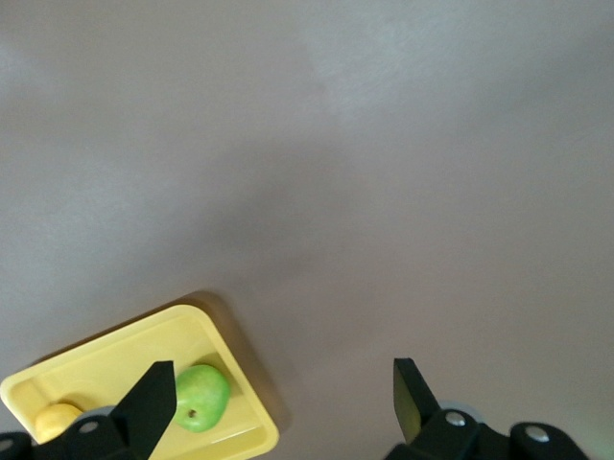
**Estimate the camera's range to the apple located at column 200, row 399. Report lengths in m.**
About 0.469 m

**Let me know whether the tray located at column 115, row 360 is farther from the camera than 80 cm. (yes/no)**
No

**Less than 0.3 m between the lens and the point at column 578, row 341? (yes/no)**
No

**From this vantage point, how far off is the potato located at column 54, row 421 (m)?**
About 0.517 m

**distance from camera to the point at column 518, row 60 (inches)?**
About 16.0 in

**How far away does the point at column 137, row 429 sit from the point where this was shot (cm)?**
About 11.6 cm

